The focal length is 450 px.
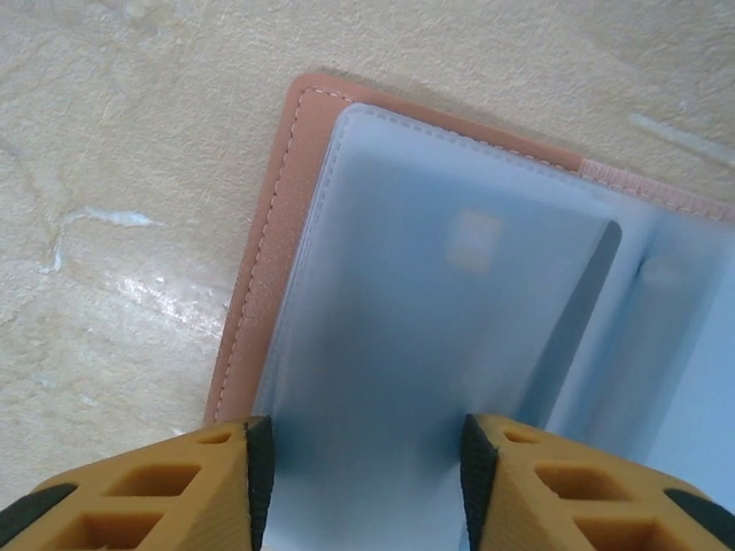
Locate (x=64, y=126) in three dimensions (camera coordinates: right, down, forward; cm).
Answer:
(-6.5, -3.2, 9.7)

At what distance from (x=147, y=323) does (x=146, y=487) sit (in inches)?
1.67

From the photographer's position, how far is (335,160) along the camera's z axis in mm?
85

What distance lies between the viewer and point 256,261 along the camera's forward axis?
100 millimetres

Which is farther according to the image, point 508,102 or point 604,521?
point 508,102

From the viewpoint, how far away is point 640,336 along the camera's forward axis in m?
0.087

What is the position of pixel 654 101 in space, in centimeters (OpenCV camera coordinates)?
(5.7, -3.4, 8.8)

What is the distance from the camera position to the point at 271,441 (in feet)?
0.300

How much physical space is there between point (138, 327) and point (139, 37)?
0.206 ft

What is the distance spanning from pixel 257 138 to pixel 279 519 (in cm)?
8.3

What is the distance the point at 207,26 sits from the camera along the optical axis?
91 mm

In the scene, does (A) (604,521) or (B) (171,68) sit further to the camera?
(B) (171,68)

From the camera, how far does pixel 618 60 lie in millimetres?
87

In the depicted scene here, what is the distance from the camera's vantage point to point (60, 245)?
0.102 m

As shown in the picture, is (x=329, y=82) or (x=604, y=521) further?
(x=329, y=82)

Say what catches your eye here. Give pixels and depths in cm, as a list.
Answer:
- blue credit card (459, 299): 8.8 cm
- card holder (258, 287): 10.0 cm

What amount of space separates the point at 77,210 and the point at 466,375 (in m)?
0.092

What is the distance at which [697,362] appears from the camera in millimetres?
85
